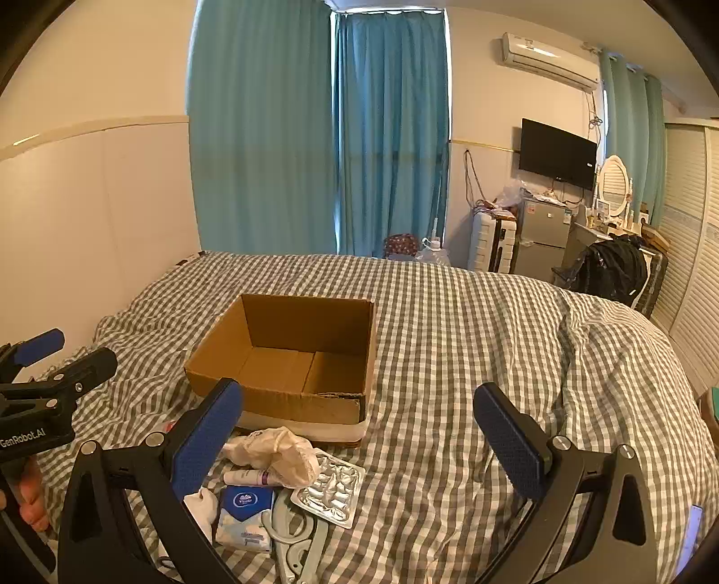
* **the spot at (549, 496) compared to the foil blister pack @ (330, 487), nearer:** The spot at (549, 496)
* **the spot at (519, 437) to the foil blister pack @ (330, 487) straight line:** 243 millimetres
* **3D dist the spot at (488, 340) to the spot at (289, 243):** 1346 millimetres
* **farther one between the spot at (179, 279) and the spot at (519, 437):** The spot at (179, 279)
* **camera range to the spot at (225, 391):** 89 millimetres
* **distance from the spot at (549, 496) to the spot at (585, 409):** 381 millimetres
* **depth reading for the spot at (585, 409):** 278 millimetres
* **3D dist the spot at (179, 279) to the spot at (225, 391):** 719 millimetres
